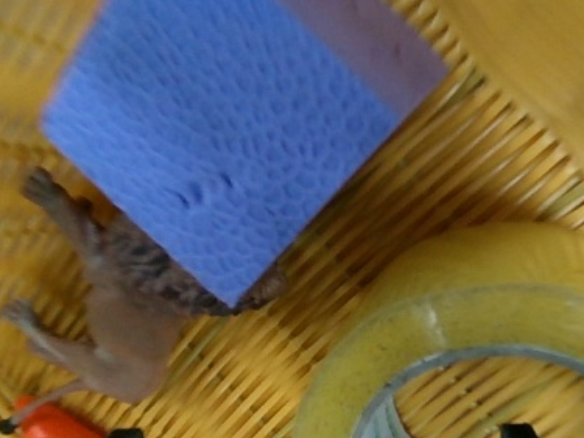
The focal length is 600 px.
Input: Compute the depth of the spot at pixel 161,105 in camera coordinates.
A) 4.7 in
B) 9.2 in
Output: A)
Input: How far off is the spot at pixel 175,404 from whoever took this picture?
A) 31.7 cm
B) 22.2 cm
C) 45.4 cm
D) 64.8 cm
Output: B)
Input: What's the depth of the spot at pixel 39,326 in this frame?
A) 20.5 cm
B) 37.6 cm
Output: A)
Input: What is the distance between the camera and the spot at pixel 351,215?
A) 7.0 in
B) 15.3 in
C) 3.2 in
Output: A)
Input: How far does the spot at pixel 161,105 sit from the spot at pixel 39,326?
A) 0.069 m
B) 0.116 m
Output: B)
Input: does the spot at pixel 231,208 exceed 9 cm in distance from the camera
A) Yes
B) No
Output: A)
